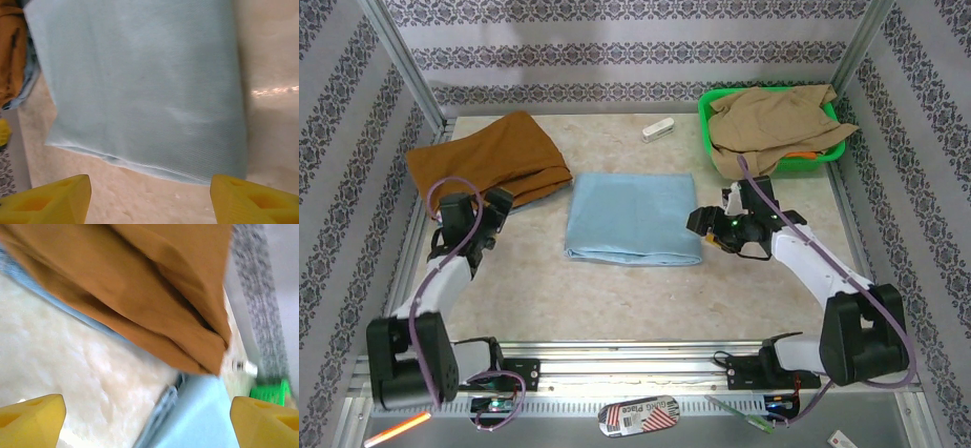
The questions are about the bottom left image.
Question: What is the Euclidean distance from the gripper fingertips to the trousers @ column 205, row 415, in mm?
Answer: 243

